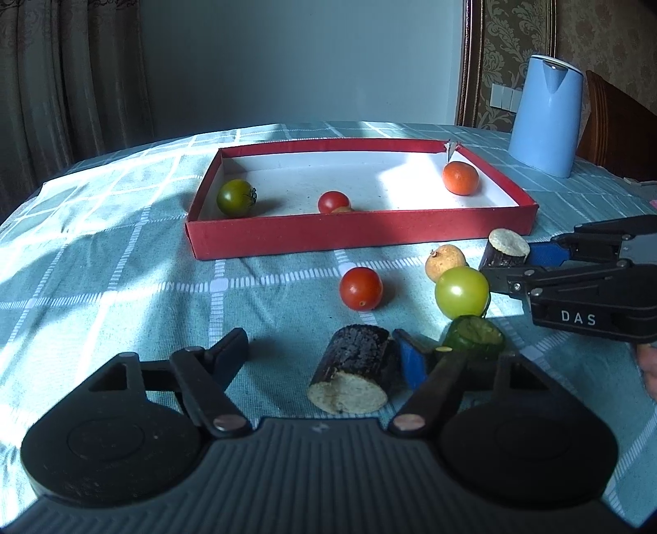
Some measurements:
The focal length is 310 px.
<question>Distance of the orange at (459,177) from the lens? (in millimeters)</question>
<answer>304 millimeters.</answer>
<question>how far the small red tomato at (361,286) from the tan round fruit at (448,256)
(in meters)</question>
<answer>0.065 meters.</answer>
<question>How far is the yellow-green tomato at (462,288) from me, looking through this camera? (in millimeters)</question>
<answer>162 millimeters.</answer>
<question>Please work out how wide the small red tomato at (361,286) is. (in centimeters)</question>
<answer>2.6 centimeters.</answer>
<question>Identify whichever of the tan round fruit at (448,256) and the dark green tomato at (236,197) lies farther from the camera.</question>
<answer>The dark green tomato.</answer>
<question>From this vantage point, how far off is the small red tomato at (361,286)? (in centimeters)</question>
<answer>17.5 centimeters.</answer>
